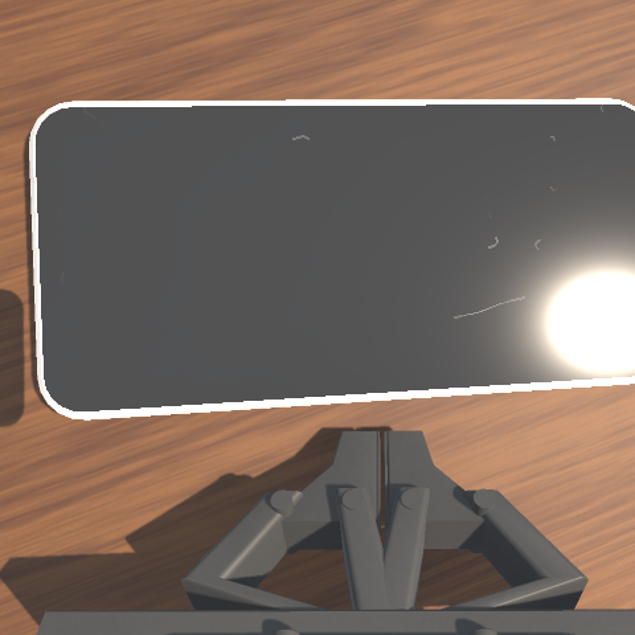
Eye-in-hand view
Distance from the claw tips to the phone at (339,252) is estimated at 5 centimeters.
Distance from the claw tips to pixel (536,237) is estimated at 6 centimeters.
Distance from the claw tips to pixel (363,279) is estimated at 4 centimeters.
